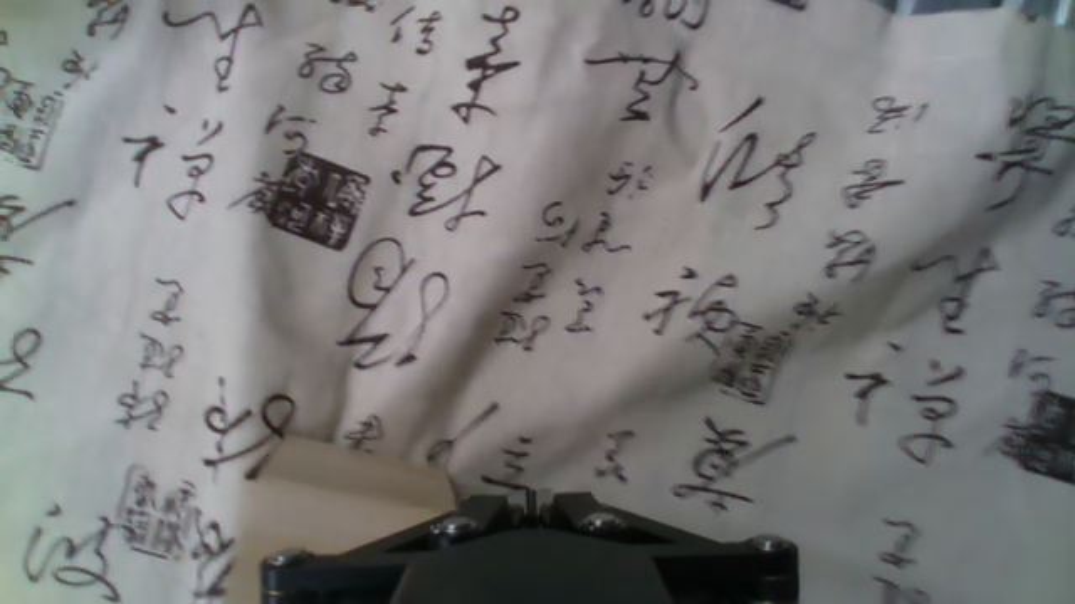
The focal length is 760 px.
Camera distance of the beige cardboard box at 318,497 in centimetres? about 28.3 cm
